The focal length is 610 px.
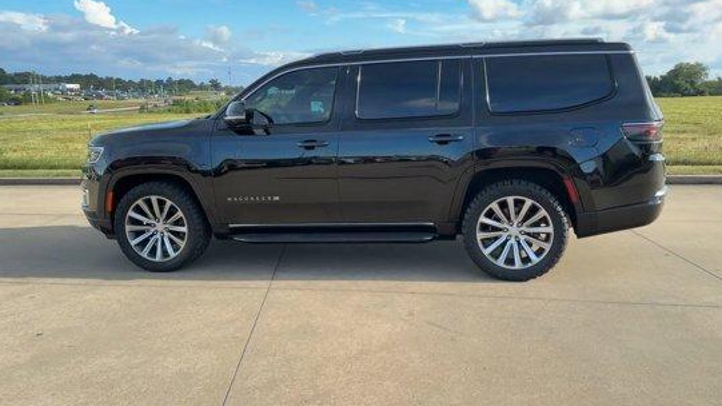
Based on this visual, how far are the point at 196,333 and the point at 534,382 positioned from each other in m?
2.23

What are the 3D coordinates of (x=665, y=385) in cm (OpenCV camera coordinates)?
(167, 100, 333)

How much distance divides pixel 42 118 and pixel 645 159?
219ft

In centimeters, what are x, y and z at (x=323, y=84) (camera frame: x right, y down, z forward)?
(-33, -104, 539)

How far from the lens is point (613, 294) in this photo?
4.77m

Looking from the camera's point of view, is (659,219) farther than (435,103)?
Yes

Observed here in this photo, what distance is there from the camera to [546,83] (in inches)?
198

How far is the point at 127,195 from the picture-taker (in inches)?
222

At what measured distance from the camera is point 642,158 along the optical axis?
16.0 feet

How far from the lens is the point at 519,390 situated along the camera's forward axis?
3.31m

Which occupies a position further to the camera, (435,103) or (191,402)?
(435,103)

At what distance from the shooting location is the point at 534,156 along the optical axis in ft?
16.3

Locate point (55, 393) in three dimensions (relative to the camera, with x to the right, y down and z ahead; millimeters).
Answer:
(-1666, 1037, 3454)

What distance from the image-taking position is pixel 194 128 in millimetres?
5519

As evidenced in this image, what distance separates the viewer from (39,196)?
9.94 metres

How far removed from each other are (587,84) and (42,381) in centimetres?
441

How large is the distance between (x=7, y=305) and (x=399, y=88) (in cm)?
355

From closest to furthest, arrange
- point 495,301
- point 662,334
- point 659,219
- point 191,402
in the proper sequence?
1. point 191,402
2. point 662,334
3. point 495,301
4. point 659,219

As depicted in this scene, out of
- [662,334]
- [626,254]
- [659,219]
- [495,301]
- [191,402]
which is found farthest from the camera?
[659,219]

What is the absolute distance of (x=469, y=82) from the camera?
5.12m

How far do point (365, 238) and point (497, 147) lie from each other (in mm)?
1352

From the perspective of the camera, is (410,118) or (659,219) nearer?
(410,118)

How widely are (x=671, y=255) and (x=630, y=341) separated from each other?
2.32m
